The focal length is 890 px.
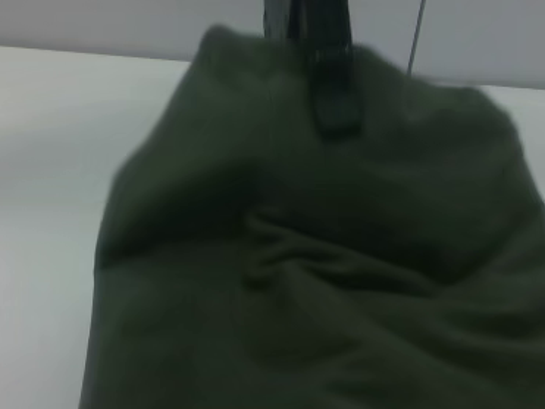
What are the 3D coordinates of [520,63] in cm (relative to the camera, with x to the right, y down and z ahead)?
(22.4, -12.6, 81.0)

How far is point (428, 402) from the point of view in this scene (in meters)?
0.341

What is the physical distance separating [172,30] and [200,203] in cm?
38.6

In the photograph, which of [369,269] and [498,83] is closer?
[369,269]

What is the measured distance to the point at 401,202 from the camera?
42.5 centimetres

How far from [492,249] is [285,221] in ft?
0.333

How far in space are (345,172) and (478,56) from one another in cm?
42.3

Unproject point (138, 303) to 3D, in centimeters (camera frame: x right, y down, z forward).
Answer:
(-5.6, 4.1, 36.9)

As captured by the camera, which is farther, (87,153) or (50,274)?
(87,153)

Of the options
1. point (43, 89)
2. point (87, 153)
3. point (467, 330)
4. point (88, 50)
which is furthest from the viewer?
point (88, 50)

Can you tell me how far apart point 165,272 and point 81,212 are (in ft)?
0.410

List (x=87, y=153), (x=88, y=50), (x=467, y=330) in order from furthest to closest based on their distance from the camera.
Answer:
(x=88, y=50) → (x=87, y=153) → (x=467, y=330)

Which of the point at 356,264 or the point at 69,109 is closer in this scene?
the point at 356,264

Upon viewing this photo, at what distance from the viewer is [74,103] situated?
646 millimetres

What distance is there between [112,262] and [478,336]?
163mm

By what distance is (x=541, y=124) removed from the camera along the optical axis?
720 millimetres

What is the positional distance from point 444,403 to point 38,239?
0.758ft

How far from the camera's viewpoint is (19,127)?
59.5cm

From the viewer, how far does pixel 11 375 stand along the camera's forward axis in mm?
360

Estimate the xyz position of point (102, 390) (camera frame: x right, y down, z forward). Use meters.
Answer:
(-0.062, 0.068, 0.324)

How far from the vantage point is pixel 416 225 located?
422mm

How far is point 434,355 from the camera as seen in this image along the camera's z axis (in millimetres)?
368

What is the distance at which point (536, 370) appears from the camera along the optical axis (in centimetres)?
36.1
